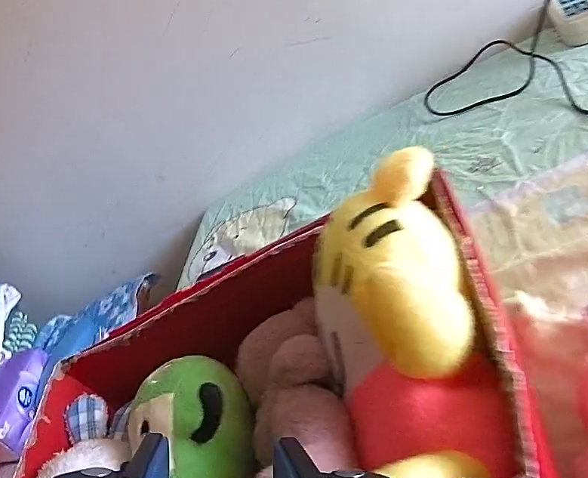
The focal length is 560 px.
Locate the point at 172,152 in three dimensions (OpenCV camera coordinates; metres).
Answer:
(-0.164, -0.121, 0.758)

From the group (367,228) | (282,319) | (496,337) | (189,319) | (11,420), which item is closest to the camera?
(496,337)

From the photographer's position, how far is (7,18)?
0.640 metres

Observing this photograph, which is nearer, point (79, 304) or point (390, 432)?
point (390, 432)

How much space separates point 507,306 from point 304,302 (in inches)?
5.62

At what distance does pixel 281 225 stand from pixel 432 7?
320 millimetres

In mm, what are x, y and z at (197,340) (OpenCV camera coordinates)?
(-61, 64, 349)

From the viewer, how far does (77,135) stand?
29.32 inches

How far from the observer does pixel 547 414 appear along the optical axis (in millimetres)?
281

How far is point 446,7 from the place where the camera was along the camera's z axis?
0.619 meters

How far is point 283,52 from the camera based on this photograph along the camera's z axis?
66.8 centimetres

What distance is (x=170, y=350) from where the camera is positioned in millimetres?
355

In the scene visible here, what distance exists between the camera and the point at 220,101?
2.330ft

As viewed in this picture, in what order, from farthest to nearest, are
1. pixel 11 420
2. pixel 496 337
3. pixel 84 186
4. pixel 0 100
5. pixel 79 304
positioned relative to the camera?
pixel 79 304 > pixel 84 186 > pixel 0 100 > pixel 11 420 > pixel 496 337

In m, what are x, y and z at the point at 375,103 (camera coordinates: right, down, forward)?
(0.105, -0.172, 0.699)

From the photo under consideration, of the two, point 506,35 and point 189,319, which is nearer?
point 189,319

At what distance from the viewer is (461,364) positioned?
0.191 meters

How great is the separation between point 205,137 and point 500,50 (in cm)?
39.9

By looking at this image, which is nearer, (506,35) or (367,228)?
(367,228)

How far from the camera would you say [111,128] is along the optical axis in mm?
739

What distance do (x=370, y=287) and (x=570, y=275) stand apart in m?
0.207

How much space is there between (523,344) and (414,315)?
173 mm

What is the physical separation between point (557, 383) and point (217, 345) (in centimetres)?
21.0
